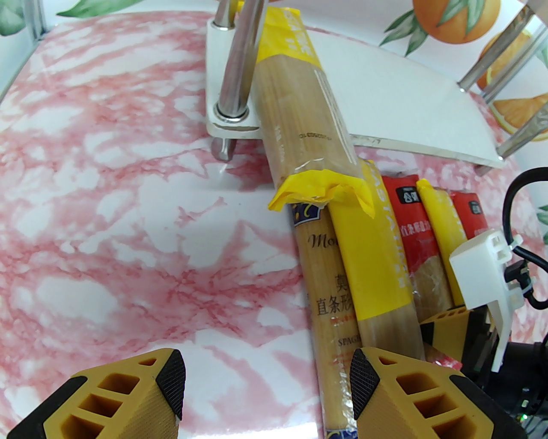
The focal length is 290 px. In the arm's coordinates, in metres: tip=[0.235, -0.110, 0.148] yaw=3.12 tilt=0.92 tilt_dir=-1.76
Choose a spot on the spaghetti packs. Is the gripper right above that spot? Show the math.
Spaghetti packs: at (377, 266)
Going straight down, the gripper lands at: (215, 348)
Gap right in the picture ≈ 0.129 m
Gap up in the picture ≈ 0.062 m
Picture right, in the arm's axes = (cos(yaw), sin(yaw)) = (cos(3.12), sin(3.12)) = (-1.000, 0.022)
Picture up, in the arm's axes = (-sin(yaw), cos(yaw)) = (-0.022, -1.000)
Move = gap right · picture right + gap up · picture up = 0.129 · (-1.000, 0.022) + 0.062 · (-0.022, -1.000) = (-0.130, -0.059) m
Target = tip + move = (0.235, -0.110) + (-0.130, -0.059) = (0.105, -0.169) m
Length of the move = √((-0.130)² + (-0.059)²) = 0.143 m
Lined up (within 0.02 m)? 0.143 ≥ 0.02, so no
